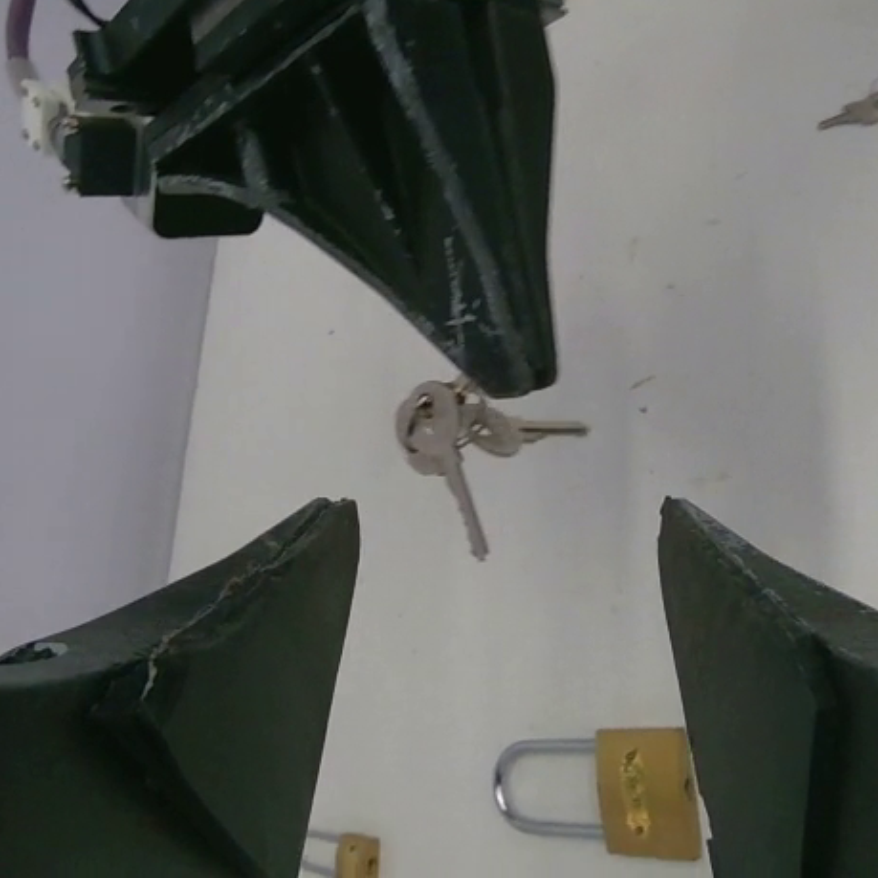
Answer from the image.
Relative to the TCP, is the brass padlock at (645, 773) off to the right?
yep
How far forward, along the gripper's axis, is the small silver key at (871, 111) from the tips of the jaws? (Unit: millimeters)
288 mm
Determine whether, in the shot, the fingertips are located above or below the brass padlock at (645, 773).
above
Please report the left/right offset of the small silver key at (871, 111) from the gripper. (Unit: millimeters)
right: 184 mm
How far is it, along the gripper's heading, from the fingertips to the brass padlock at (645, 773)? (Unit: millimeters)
20 mm
